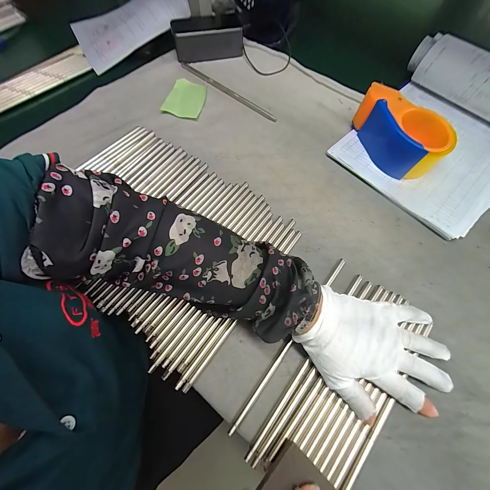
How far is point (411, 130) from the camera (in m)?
0.319
